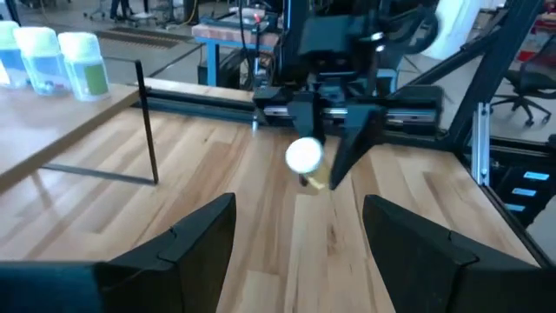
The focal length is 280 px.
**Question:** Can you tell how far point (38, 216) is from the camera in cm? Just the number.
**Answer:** 34.5

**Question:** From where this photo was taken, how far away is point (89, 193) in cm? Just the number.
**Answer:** 38.9

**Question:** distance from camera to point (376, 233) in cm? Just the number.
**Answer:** 9.5

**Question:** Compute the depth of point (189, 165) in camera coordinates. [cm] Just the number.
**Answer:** 46.6

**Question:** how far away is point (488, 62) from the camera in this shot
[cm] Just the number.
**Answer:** 49.2

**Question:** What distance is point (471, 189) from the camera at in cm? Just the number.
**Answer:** 48.5

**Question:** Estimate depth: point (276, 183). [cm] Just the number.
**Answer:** 45.0

